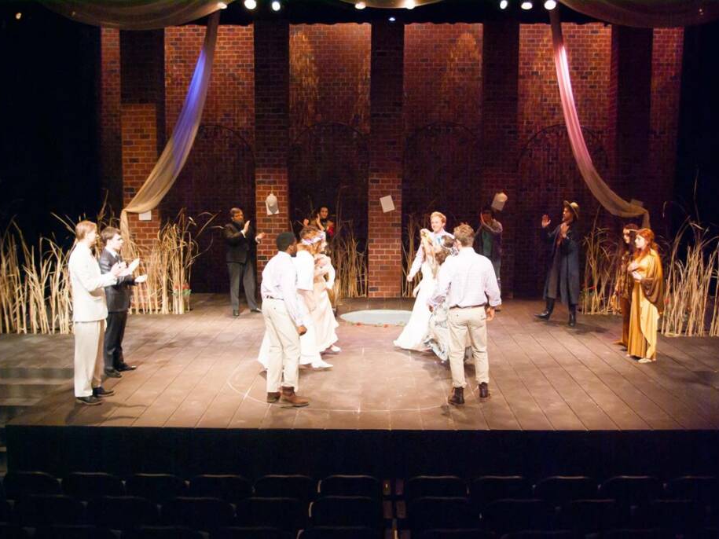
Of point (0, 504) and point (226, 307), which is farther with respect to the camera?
point (226, 307)

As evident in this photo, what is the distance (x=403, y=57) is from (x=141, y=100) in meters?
3.96

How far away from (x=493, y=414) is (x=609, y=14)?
149 inches

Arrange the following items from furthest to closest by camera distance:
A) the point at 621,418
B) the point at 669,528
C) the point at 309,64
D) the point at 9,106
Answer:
the point at 309,64 > the point at 9,106 > the point at 621,418 > the point at 669,528

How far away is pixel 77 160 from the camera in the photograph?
11.2 meters

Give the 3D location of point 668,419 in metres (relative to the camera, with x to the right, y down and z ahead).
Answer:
(2.33, 1.14, 5.55)

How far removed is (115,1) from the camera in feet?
21.1

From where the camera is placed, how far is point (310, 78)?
12186mm

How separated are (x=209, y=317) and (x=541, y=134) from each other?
20.5ft

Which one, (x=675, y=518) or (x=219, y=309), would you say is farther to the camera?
(x=219, y=309)

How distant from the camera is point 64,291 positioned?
26.9 feet

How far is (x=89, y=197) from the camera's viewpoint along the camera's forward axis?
38.0 ft

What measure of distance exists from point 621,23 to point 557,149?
5371mm

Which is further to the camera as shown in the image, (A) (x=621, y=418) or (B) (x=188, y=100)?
(B) (x=188, y=100)

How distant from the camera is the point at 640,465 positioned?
17.5ft

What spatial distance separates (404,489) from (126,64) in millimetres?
8031

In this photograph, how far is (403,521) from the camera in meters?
3.94

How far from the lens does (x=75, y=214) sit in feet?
36.2

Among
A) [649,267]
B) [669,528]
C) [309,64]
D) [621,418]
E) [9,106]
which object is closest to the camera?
[669,528]

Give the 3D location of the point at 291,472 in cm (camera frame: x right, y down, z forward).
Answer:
(-50, 149, 537)

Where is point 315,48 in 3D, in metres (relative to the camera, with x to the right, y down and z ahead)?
(-0.73, -3.65, 12.12)

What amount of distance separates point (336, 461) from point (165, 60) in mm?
8809

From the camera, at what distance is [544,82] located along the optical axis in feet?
39.5
